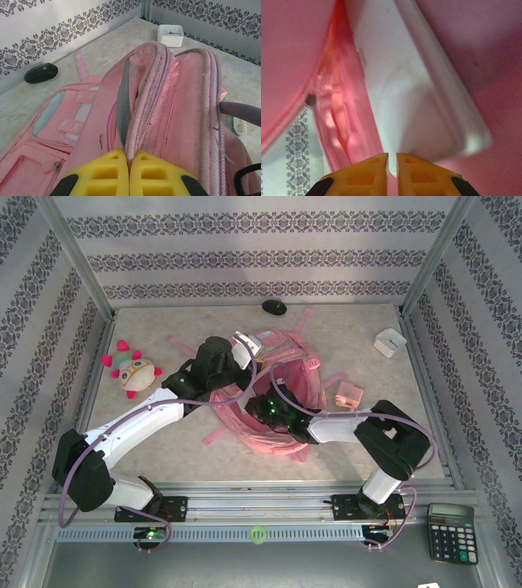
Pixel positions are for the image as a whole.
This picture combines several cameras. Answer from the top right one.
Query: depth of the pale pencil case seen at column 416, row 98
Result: 3.4 inches.
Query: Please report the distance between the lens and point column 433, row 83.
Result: 3.1 inches.
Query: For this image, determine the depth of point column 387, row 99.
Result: 4.3 inches.
